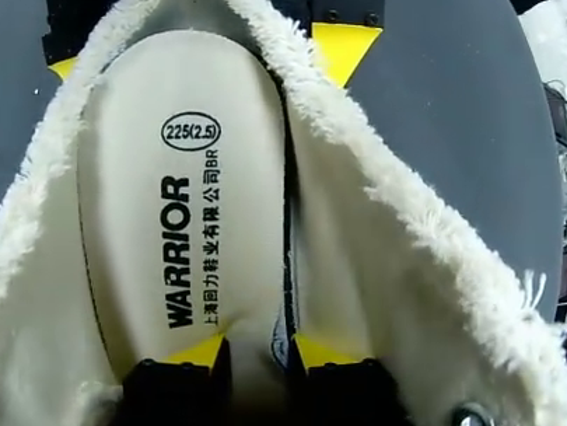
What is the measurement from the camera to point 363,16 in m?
0.07

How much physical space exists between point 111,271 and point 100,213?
17 mm

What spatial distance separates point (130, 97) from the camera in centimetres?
7.3

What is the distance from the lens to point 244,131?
8.3 cm

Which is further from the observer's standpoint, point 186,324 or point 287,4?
point 287,4

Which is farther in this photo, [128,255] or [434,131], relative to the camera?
[434,131]

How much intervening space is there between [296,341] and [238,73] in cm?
8.5

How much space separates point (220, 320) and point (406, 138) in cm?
10.5

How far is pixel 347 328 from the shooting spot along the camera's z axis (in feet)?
0.27

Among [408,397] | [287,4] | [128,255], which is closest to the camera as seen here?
[408,397]

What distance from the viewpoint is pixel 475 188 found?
12.5 centimetres

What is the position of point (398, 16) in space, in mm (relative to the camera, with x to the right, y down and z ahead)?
(60, -101, 118)

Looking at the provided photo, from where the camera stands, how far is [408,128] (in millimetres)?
120

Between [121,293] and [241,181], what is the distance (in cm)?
5.0

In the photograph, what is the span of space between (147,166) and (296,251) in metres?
0.05

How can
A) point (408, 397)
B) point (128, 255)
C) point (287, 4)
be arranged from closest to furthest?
point (408, 397)
point (128, 255)
point (287, 4)

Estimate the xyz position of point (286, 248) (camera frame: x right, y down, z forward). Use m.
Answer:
(0.001, 0.011, 0.093)

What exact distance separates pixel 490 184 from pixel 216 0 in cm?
14.6

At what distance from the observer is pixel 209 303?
0.283 feet

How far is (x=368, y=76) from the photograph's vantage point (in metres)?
0.12

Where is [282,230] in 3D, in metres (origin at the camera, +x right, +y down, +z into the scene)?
(0.000, 0.005, 0.089)

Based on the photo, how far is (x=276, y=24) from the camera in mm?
68

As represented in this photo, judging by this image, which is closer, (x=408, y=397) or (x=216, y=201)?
(x=408, y=397)
